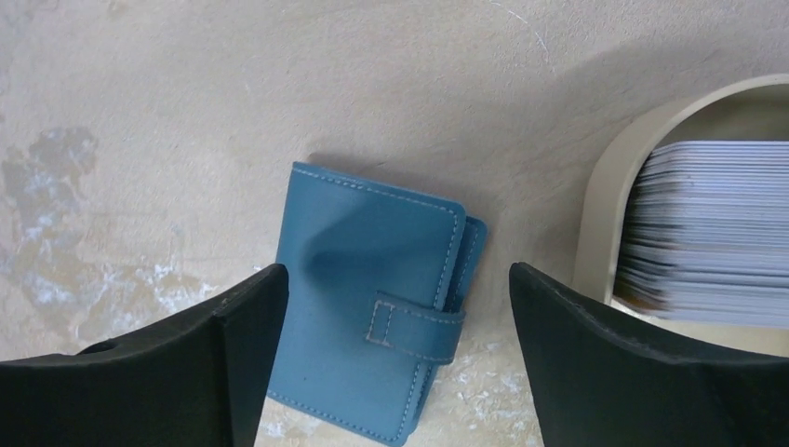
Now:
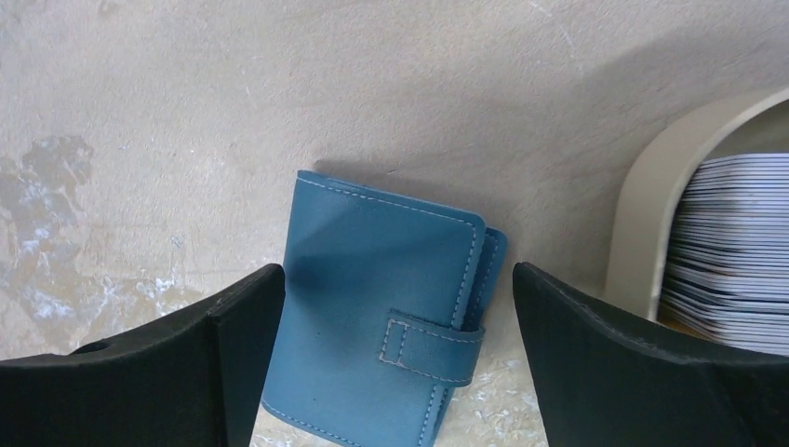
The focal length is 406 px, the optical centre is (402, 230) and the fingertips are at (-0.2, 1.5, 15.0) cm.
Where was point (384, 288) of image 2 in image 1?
[372, 271]
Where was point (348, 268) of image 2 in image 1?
[339, 253]
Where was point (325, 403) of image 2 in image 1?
[315, 381]
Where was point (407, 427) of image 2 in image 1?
[393, 405]
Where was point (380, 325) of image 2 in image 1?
[367, 306]
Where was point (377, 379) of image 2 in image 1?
[364, 358]
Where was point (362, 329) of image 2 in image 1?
[350, 310]
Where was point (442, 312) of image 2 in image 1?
[425, 294]
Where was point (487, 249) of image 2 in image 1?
[467, 235]
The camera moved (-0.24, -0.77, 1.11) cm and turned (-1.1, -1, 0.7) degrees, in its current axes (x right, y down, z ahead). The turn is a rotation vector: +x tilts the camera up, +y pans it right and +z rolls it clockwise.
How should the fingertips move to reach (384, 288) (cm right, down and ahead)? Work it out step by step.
Same point in image 1: (372, 271)
Lens distortion: small
With the camera's turn undone = (372, 271) rotated by (1.1, 1, -0.7) degrees = (380, 263)
Parallax in y = 263 − 288 = -25 px
Pixels from centre = 263 − 230 = 33 px
Depth = (focal length × move down − pixels from centre × move ahead) / parallax = (406 × (-0.77) − 33 × 1.11) / (-25) = (-312.62 − 36.63) / (-25) = -349.25 / (-25) = 14.0 cm
Right of the camera = (x − centre x) × depth / focal length = (384 − 402) × 14.0 / 406 = -0.6 cm
Down from the camera = (y − centre y) × depth / focal length = (288 − 230) × 14.0 / 406 = 2.0 cm
Offset = (right, down, depth) − fingertips = (-0.6, 2.0, 14.0) − (-0.2, 1.5, 15.0) = (-0.4, 0.5, -1.0) cm
Between the fingers? yes
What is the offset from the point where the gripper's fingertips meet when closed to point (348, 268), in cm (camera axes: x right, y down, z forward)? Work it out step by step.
Same point in image 1: (339, 253)
Lens distortion: small
With the camera's turn undone = (339, 253) rotated by (1.1, 1, -0.7) degrees = (347, 246)
Parallax in y = 246 − 268 = -22 px
Pixels from centre = 246 − 230 = 16 px
Depth = (focal length × move down − pixels from centre × move ahead) / parallax = (406 × (-0.77) − 16 × 1.11) / (-22) = (-312.62 − 17.76) / (-22) = -330.38 / (-22) = 15.0 cm
Right of the camera = (x − centre x) × depth / focal length = (348 − 402) × 15.0 / 406 = -2.0 cm
Down from the camera = (y − centre y) × depth / focal length = (268 − 230) × 15.0 / 406 = 1.4 cm
Offset = (right, down, depth) − fingertips = (-2.0, 1.4, 15.0) − (-0.2, 1.5, 15.0) = (-1.8, -0.1, 0.0) cm
Between the fingers? yes
